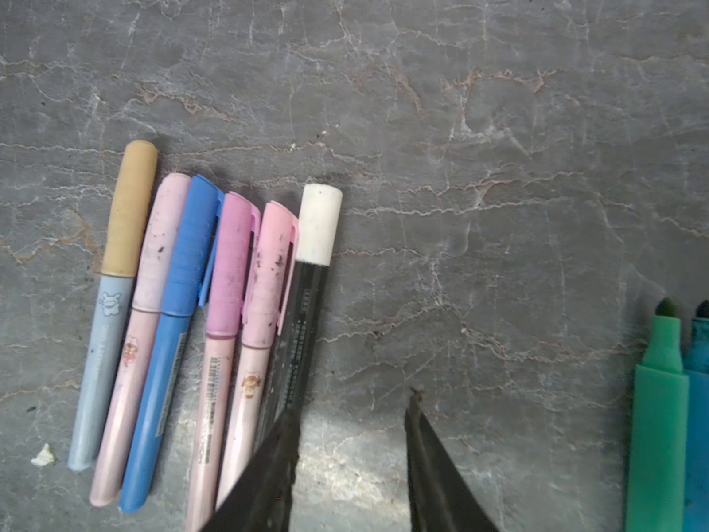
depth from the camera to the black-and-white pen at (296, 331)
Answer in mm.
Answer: 122 mm from the camera.
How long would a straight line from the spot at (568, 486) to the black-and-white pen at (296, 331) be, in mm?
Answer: Roughly 126 mm.
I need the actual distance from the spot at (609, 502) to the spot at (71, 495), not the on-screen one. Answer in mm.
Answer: Straight line: 233 mm.
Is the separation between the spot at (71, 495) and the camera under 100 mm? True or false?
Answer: false
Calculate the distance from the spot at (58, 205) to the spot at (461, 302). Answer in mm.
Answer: My estimate is 198 mm.
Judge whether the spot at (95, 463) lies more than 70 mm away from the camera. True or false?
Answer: true
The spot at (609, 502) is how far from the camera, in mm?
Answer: 128 mm from the camera.
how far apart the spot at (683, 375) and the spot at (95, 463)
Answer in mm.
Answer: roughly 242 mm
